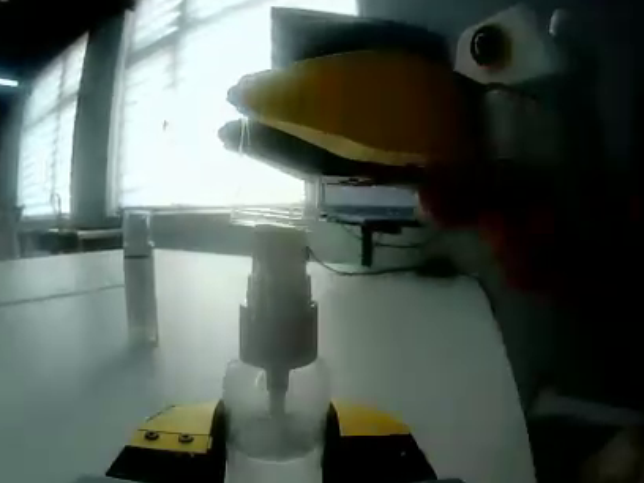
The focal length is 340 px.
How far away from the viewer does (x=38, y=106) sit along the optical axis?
8.514ft

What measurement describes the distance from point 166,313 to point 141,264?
0.433 ft

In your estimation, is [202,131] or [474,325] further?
[202,131]

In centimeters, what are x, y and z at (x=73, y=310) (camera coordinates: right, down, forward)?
(-31.3, 8.7, 33.7)

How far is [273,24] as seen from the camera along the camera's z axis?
2.901 feet

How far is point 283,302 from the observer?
0.08m

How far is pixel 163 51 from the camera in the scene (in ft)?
5.81

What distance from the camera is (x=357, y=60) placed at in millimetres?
72

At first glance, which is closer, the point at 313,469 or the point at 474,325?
the point at 313,469

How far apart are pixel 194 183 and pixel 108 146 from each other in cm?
95.9

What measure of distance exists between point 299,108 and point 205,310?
14.51 inches

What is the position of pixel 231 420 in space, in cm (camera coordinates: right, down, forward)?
(-2.6, 5.4, 8.8)

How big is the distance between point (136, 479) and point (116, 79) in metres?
2.71

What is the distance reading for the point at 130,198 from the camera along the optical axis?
191.6 centimetres

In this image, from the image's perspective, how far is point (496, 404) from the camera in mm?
185

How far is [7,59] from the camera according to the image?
6.675ft

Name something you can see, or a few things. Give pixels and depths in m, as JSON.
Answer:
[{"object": "pump bottle", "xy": [272, 438], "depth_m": 0.083}]

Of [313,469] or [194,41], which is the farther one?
[194,41]
